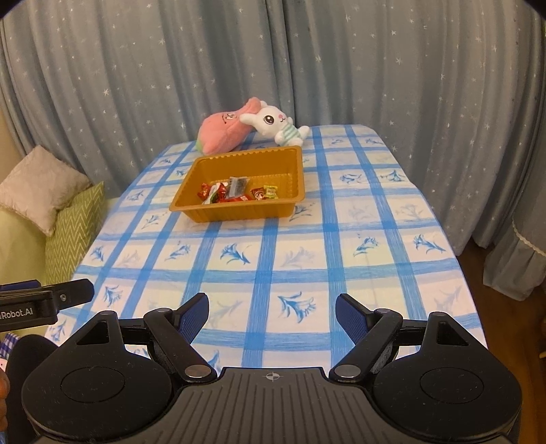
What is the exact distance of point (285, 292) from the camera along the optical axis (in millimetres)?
382

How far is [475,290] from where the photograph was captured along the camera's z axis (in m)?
1.034

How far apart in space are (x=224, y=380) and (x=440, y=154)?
127.4 cm

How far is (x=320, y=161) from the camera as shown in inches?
25.89

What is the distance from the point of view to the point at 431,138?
0.910 m

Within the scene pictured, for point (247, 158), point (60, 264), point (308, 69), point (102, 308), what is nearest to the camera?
point (102, 308)

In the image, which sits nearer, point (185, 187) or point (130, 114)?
point (185, 187)

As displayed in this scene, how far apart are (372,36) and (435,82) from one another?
32.6 centimetres

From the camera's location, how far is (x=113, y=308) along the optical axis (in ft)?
1.283

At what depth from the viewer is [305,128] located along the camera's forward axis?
699 millimetres

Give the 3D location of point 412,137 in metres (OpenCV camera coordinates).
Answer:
(0.558, -0.396, 0.855)

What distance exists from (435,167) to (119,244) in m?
1.292

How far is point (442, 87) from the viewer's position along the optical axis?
0.740 metres

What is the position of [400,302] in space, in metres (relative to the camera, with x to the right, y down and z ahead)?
(0.187, 0.097, 0.333)

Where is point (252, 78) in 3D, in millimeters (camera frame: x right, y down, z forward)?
(-71, -534, 748)

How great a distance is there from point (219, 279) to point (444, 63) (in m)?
1.110

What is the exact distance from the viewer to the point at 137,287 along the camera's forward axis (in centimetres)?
42.3

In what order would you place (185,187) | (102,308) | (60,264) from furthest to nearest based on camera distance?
(60,264) > (185,187) > (102,308)

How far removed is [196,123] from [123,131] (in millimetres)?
351

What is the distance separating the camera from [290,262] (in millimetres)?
424

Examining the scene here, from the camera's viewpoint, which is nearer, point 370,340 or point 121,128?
point 370,340

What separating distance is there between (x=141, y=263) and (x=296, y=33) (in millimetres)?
845

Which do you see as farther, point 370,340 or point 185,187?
point 185,187
